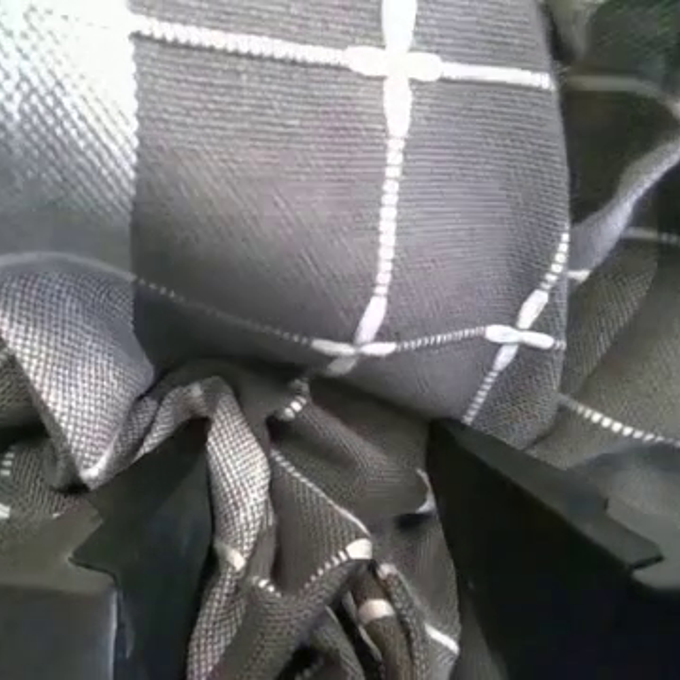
**Report the horizontal and vertical correction that brings the gripper in line with the cloth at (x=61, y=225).
(1) right: 3.6 centimeters and up: 4.3 centimeters (2) left: 3.6 centimeters and down: 4.3 centimeters (3) right: 3.6 centimeters and down: 4.3 centimeters (4) left: 3.6 centimeters and up: 4.3 centimeters**
4

**Compute the depth of the cloth in camera coordinates.
(1) 7.5 centimeters (2) 4.2 centimeters**
1

